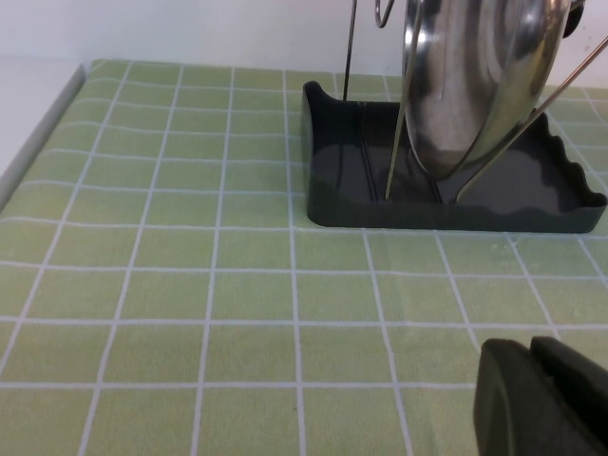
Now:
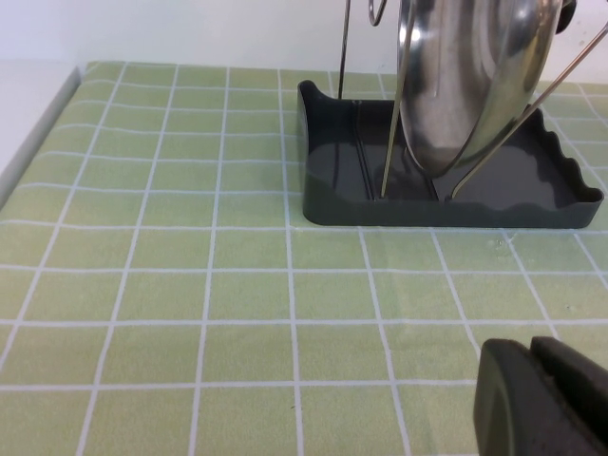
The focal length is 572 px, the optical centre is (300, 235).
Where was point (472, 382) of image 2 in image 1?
[474, 385]
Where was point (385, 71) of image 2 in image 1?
[390, 73]
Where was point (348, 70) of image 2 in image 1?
[353, 72]
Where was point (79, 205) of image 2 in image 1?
[83, 203]
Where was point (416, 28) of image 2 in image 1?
[422, 31]
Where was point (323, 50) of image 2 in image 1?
[328, 52]
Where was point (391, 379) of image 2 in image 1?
[394, 382]
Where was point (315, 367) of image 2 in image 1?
[318, 368]
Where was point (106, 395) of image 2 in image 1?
[109, 394]
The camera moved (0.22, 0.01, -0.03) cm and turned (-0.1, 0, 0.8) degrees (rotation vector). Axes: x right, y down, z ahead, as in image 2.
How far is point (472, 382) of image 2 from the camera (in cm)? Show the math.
In image 1: (474, 385)
Lens distortion: small
Corrected for the turn = (474, 385) rotated by (0.1, 0, -0.8) degrees = (476, 381)
Parallax in x = 476 - 472 = 4 px, too small to triangulate
Depth: about 30.1 cm
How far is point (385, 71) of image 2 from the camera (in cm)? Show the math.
In image 1: (390, 73)
Lens distortion: small
Corrected for the turn = (390, 73) rotated by (0.1, 0, -0.8) degrees = (388, 71)
Parallax in x = 388 - 385 = 3 px, too small to triangulate
Depth: about 59.3 cm
